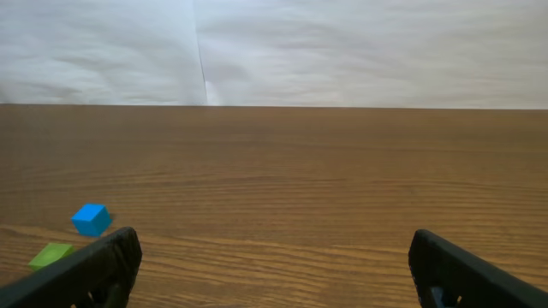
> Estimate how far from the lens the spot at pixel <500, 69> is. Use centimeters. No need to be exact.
54 cm.
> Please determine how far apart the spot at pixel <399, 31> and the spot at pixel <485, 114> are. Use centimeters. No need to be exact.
25 cm.
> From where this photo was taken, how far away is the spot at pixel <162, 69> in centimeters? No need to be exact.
62 cm.
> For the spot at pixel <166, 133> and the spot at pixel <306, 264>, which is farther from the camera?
The spot at pixel <166, 133>.
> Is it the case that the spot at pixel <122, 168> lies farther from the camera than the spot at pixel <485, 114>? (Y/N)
N.
